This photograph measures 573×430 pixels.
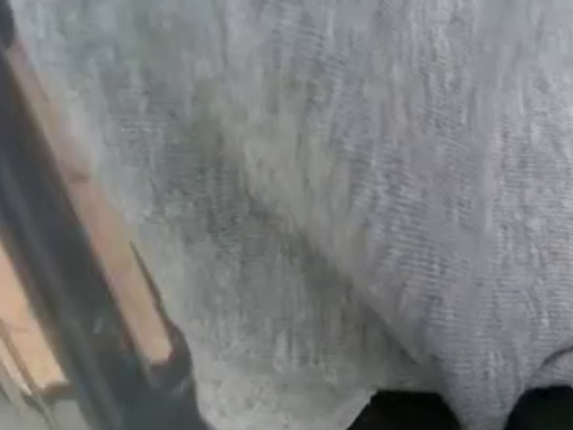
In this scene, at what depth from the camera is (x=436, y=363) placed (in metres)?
0.083

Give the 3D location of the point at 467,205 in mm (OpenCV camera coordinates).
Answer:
(30, -2, 100)

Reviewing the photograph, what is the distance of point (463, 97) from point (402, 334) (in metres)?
0.042

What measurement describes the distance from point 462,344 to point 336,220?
31 mm

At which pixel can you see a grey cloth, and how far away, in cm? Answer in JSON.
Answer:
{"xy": [481, 398], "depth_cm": 7.9}

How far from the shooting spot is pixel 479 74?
0.347ft

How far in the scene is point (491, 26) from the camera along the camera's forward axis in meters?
0.109

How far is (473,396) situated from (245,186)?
6.0 cm

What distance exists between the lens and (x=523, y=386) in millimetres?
75

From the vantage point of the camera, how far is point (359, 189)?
4.21 inches

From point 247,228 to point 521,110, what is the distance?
5.4cm

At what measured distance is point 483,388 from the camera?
79 millimetres

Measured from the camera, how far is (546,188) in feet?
0.324

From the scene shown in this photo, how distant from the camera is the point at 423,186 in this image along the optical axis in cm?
10.3

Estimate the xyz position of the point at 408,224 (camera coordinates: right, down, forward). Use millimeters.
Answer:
(20, 2, 102)
